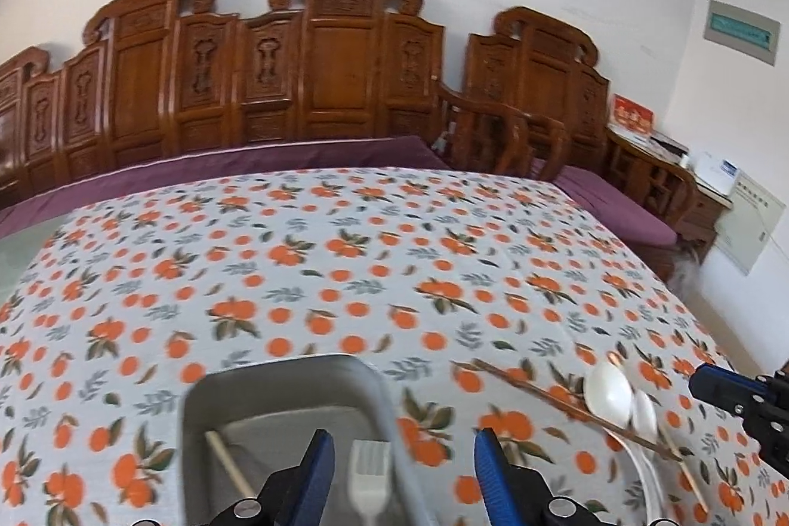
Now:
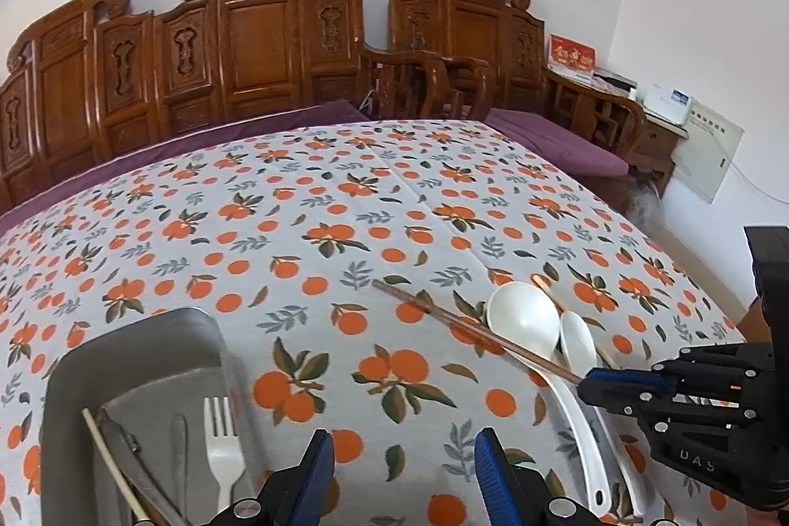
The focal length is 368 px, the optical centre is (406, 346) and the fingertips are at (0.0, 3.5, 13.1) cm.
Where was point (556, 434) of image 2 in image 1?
[624, 490]
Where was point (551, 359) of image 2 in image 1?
[626, 430]
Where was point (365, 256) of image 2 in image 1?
[474, 318]
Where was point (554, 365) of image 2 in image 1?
[627, 435]
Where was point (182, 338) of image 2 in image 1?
[330, 380]
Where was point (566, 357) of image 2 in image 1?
[635, 429]
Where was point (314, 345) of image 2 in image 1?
[439, 398]
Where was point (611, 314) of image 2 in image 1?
[666, 392]
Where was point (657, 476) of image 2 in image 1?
out of view
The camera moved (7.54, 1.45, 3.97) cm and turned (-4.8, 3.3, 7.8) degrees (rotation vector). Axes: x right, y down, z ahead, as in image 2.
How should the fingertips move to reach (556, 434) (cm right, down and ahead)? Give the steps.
Match in image 1: (624, 490)
Lens distortion: too large to triangulate
Depth by eye ≈ 21.7 cm
Right of the camera ≈ 9.7 cm
Down from the camera ≈ 5.6 cm
From the fingertips = (right, down, depth) − fingertips = (9.7, 5.6, 21.7) − (0.0, 3.5, 13.1) = (9.7, 2.1, 8.6) cm
Would closing now pinch that exact spot? no
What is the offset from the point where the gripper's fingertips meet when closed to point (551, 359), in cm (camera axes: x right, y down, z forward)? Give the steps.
Match in image 1: (626, 430)
Lens distortion: too large to triangulate
Depth by eye ≈ 24.8 cm
Right of the camera ≈ 10.4 cm
Down from the camera ≈ 0.9 cm
From the fingertips = (right, down, depth) − fingertips = (10.4, 0.9, 24.8) − (0.0, 3.5, 13.1) = (10.4, -2.6, 11.7) cm
Would closing now pinch that exact spot? no
